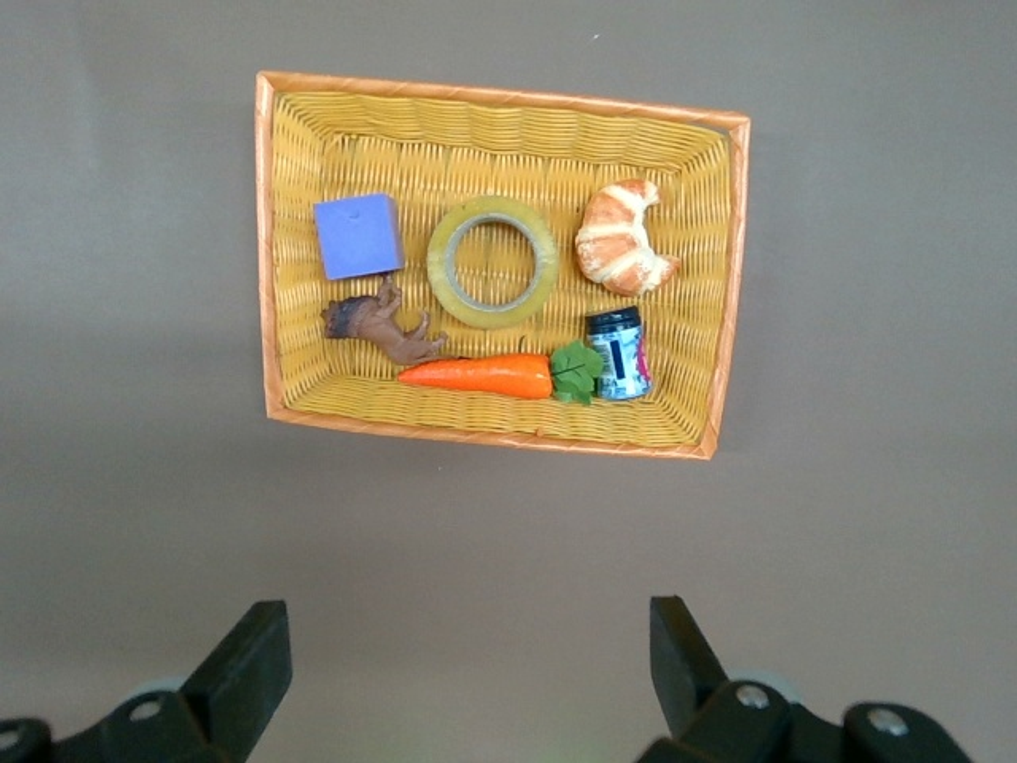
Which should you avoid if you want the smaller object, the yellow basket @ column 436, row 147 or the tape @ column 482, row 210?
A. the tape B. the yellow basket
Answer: B. the yellow basket
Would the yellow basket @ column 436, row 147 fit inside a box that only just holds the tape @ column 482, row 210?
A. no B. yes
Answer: A. no
